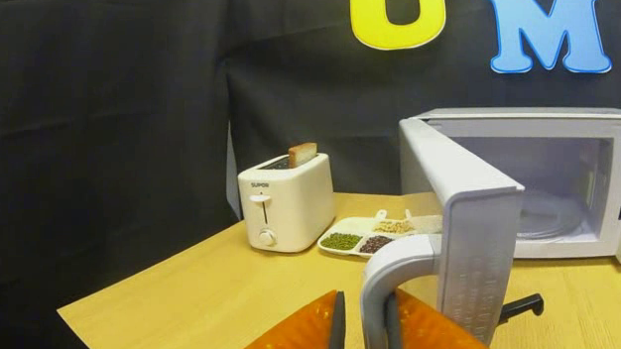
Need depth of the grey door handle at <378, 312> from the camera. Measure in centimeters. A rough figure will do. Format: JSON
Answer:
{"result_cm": 13}
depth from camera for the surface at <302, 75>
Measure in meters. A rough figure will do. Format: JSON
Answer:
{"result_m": 0.96}
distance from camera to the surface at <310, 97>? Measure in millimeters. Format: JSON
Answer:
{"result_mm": 966}
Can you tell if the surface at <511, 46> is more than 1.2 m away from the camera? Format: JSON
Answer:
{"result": false}
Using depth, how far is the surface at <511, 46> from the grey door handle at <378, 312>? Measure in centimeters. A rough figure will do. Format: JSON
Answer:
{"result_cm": 84}
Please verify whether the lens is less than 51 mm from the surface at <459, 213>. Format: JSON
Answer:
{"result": false}
